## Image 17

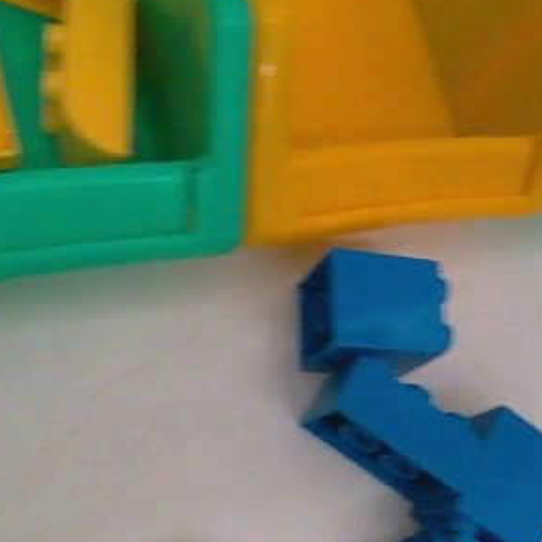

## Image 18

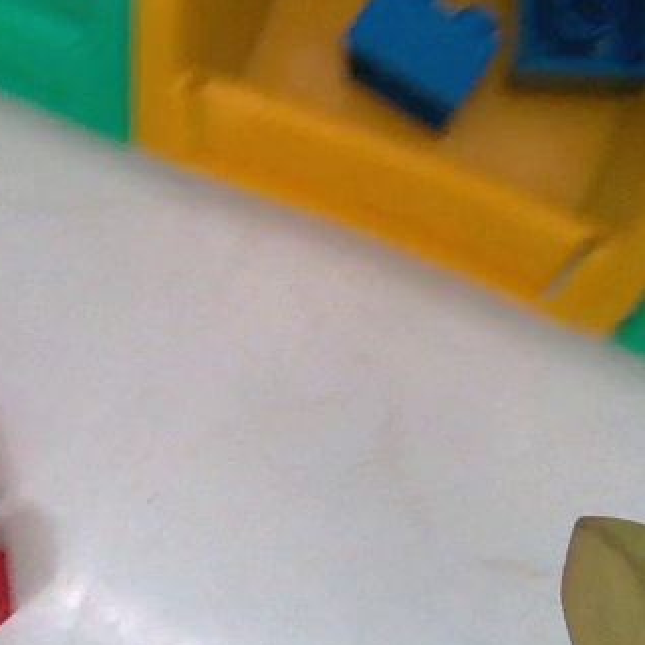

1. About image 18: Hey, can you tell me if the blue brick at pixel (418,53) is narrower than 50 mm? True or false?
true
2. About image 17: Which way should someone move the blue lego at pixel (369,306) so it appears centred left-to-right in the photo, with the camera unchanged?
left
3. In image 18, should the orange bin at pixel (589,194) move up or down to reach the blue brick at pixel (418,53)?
up
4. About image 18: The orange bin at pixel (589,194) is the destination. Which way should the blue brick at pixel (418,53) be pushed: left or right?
right
